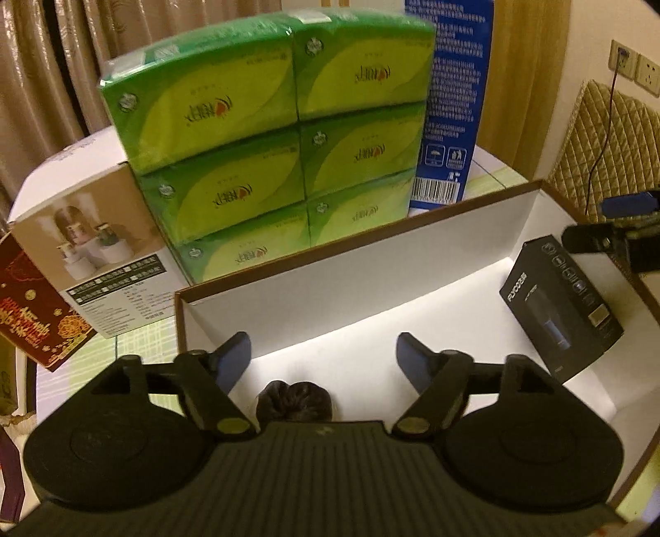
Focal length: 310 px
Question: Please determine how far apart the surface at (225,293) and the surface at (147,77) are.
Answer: 15.2 centimeters

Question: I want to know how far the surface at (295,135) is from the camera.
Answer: 22.8 centimeters

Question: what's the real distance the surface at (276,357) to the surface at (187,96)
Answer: 22.4 centimeters

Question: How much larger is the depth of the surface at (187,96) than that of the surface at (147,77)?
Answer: 2.3 centimeters

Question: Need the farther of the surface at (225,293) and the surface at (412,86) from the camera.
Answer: The surface at (412,86)

